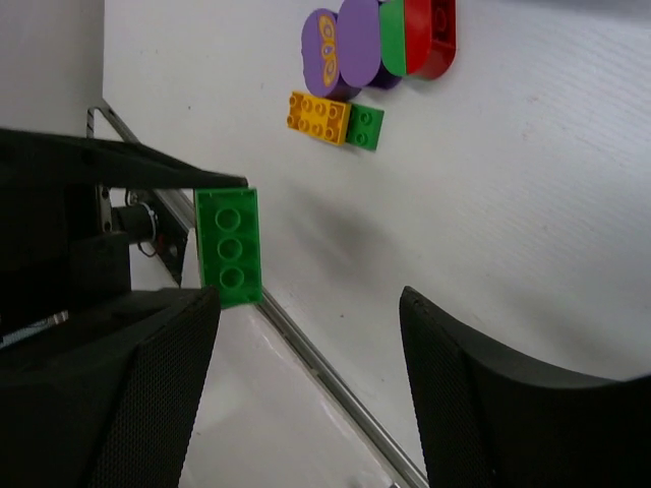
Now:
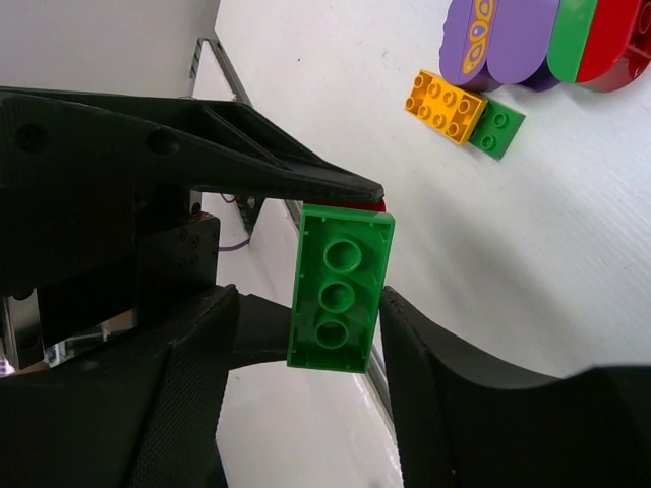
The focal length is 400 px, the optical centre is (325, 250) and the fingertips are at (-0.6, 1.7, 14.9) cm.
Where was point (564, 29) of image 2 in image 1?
[388, 36]
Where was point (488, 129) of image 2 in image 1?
[358, 128]
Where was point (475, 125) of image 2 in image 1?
[347, 126]
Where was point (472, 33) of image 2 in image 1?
[324, 52]
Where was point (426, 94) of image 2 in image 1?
[301, 110]
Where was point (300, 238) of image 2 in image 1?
[198, 213]
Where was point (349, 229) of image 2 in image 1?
[229, 201]
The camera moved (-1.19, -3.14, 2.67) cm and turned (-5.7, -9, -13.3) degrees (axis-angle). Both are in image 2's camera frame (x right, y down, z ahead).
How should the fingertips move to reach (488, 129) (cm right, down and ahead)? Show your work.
In image 1: (358, 128)
Lens distortion: small
With the camera's turn undone = (358, 128) rotated by (5.7, 9, 13.3) degrees = (459, 98)
Shift in y = 98 - 129 = -31 px
Pixels from centre = 98 - 250 = -152 px
Depth = (focal length * move down - pixels from centre * move ahead) / shift = (400 * (-3.14) - (-152) * 2.67) / (-31) = (-1256 - (-405.84)) / (-31) = -850.16 / (-31) = 27.4 cm
Right of the camera = (x - centre x) * depth / focal length = (488 - 325) * 27.4 / 400 = 11.2 cm
Down from the camera = (y - centre y) * depth / focal length = (129 - 250) * 27.4 / 400 = -8.3 cm
Offset = (right, down, depth) - fingertips = (11.2, -8.3, 27.4) - (-0.6, 1.7, 14.9) = (11.8, -10.0, 12.5) cm
Would closing now pinch that exact spot? no
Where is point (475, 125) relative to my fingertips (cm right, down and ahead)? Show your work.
In image 1: (347, 126)
Lens distortion: small
With the camera's turn undone = (347, 126) rotated by (5.7, 9, 13.3) degrees = (448, 94)
Shift in y = 94 - 125 = -31 px
Pixels from centre = 94 - 250 = -156 px
Depth = (focal length * move down - pixels from centre * move ahead) / shift = (400 * (-3.14) - (-156) * 2.67) / (-31) = (-1256 - (-416.52)) / (-31) = -839.48 / (-31) = 27.1 cm
Right of the camera = (x - centre x) * depth / focal length = (475 - 325) * 27.1 / 400 = 10.2 cm
Down from the camera = (y - centre y) * depth / focal length = (125 - 250) * 27.1 / 400 = -8.5 cm
Offset = (right, down, depth) - fingertips = (10.2, -8.5, 27.1) - (-0.6, 1.7, 14.9) = (10.8, -10.2, 12.2) cm
Would closing now pinch that exact spot? no
